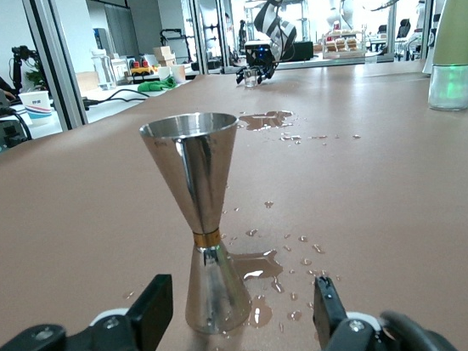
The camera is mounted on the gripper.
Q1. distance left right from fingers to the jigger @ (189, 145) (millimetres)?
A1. 22 millimetres left

